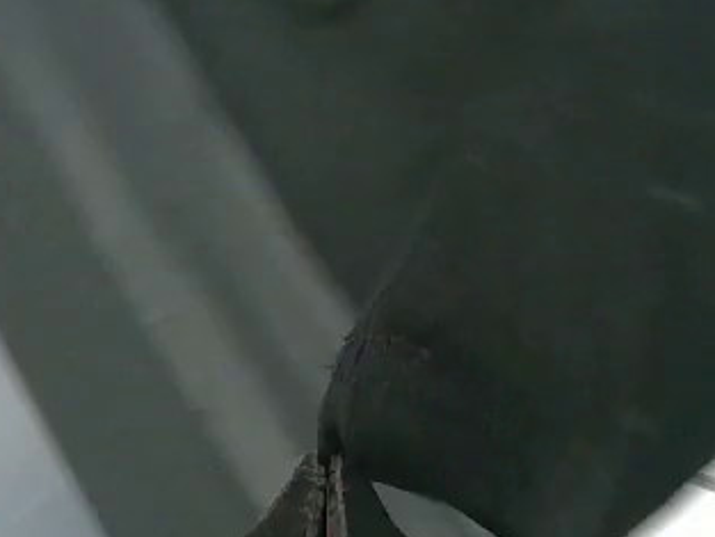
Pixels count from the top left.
the spot at (410, 26) distance to camera:
20.1 cm
the spot at (394, 138) vs the black cloth near (704, 206) closest:
the black cloth near (704, 206)
depth to the spot at (156, 186):
24.4 cm
the spot at (407, 46) z distance from camera:
20.2 cm
the black cloth near (704, 206) → the spot at (410, 26) length:
7.3 cm
the spot at (245, 76) camera range:
22.6 cm
the spot at (156, 186) to the spot at (394, 138) straight line:
7.4 cm
camera-to-spot at (439, 348) distance:
20.5 cm
